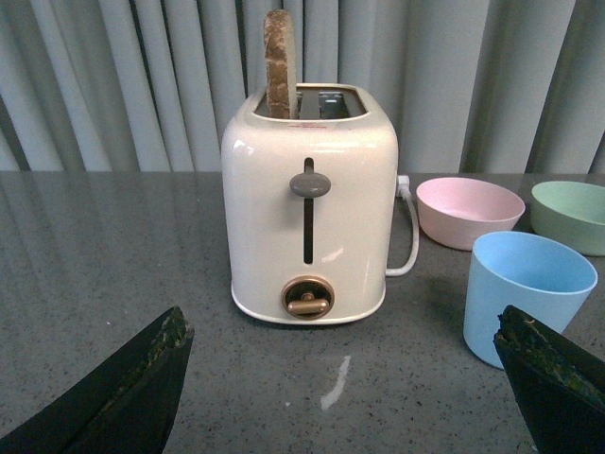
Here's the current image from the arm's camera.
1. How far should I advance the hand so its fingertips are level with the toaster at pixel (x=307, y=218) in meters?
0.139
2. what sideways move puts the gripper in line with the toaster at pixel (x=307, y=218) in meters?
left: 0.006
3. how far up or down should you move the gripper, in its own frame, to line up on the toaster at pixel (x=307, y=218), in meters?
down: 0.048
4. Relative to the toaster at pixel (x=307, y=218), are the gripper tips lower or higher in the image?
lower
